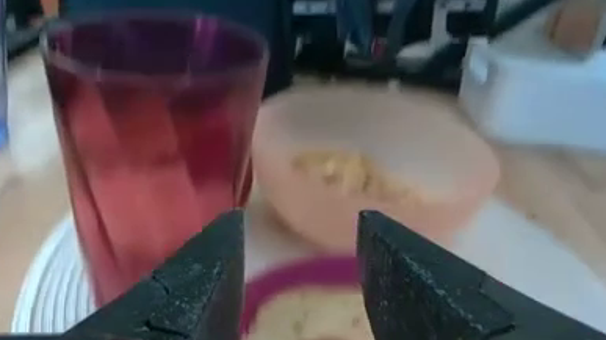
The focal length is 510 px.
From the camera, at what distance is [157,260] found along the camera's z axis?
21.7cm

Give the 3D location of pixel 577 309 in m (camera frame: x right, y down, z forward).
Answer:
(0.172, 0.088, 0.341)

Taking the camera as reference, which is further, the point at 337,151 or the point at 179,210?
the point at 337,151

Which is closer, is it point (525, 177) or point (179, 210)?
point (179, 210)

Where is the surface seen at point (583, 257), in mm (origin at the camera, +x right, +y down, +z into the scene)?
(204, 64, 394)

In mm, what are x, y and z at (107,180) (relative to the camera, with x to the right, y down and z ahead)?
(-76, 4, 191)

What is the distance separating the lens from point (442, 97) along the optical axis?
64.7cm

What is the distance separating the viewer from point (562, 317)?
0.067 meters

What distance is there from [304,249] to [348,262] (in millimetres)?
49

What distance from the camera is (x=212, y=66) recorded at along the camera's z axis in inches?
9.22

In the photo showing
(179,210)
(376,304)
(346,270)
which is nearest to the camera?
(376,304)

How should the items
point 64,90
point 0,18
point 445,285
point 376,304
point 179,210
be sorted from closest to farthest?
point 445,285, point 376,304, point 64,90, point 179,210, point 0,18

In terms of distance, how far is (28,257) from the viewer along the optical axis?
302 millimetres

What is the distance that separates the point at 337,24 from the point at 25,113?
1.008 feet

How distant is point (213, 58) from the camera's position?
9.19 inches

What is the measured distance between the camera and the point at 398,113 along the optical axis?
441mm

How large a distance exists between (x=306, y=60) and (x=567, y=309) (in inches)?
16.65

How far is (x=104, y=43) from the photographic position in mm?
220

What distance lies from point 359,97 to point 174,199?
273 mm

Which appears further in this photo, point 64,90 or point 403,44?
point 403,44

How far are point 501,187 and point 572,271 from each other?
111 millimetres

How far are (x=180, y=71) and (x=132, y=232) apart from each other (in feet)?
0.271

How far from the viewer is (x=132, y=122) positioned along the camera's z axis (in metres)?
0.175
